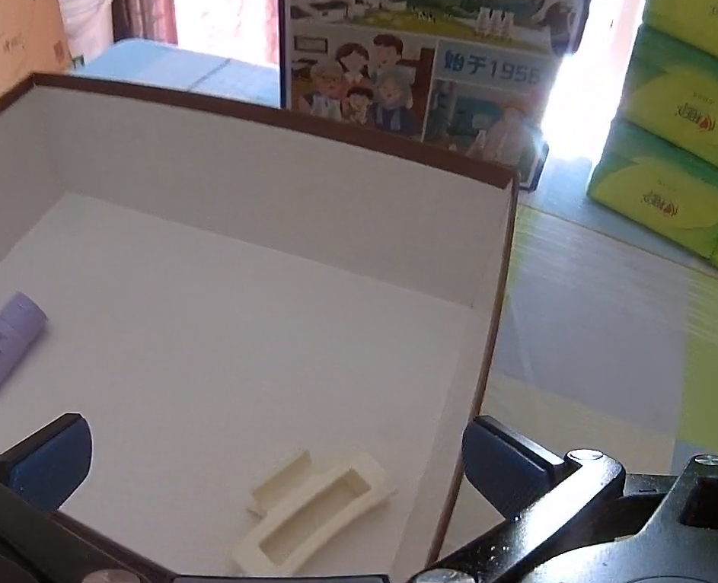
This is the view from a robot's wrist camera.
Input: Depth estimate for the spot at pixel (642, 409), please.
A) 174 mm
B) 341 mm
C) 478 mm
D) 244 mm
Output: B) 341 mm
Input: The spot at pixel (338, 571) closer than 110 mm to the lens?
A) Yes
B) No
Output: B) No
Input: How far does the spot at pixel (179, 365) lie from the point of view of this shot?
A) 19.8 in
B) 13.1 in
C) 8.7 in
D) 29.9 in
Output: B) 13.1 in
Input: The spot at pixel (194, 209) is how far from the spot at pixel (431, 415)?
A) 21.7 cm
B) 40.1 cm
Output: A) 21.7 cm
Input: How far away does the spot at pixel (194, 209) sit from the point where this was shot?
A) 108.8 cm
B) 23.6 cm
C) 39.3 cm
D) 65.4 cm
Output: C) 39.3 cm
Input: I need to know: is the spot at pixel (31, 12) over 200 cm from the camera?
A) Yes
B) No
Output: B) No
